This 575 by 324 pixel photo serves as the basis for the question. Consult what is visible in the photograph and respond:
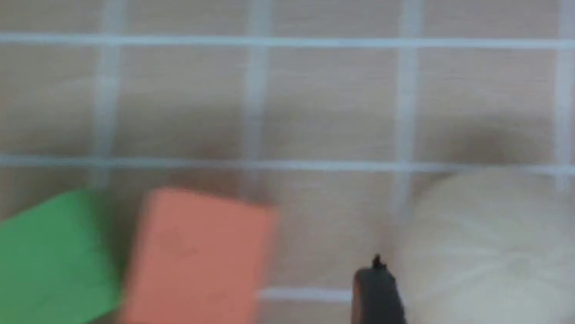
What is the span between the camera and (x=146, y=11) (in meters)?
0.238

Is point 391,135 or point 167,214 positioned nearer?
point 167,214

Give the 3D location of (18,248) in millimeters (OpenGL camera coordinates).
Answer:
(-76, -25, -193)

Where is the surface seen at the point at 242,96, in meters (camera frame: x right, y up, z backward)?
(-0.015, 0.022, -0.236)

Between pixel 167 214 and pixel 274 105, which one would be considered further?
pixel 274 105

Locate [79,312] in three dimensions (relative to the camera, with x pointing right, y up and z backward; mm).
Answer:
(-58, -42, -192)

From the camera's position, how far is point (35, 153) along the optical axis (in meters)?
0.231

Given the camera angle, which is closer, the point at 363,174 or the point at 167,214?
the point at 167,214

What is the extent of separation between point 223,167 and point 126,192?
34mm

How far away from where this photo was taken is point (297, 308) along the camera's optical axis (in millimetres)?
231

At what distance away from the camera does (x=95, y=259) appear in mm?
193

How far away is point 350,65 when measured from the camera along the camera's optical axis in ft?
0.785

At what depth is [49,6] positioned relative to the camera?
23.6 cm

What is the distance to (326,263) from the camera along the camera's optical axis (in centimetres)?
23.3

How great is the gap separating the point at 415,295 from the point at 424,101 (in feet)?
0.216

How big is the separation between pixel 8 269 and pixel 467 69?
0.522ft

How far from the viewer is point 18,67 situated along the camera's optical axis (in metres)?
0.234

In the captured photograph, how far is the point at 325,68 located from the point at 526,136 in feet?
0.227

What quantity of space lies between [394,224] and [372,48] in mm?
60

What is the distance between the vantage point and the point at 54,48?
0.771ft

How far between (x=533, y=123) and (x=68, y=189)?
0.156 meters
